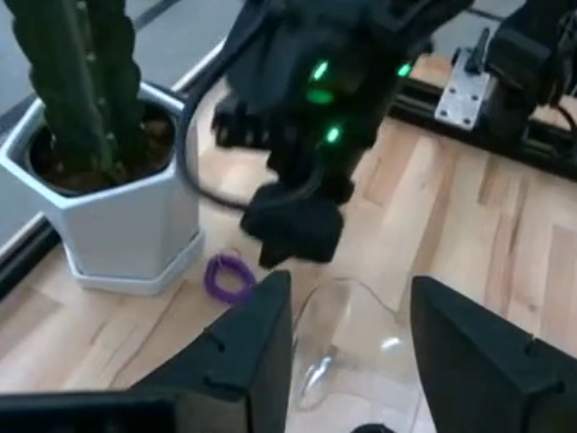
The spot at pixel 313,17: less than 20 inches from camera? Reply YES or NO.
YES
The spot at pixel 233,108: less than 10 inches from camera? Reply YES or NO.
NO
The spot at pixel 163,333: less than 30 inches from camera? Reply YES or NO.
YES
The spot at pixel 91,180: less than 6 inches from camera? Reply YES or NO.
NO
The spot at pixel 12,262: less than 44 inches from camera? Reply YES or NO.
YES
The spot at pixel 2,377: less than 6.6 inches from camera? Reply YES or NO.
NO
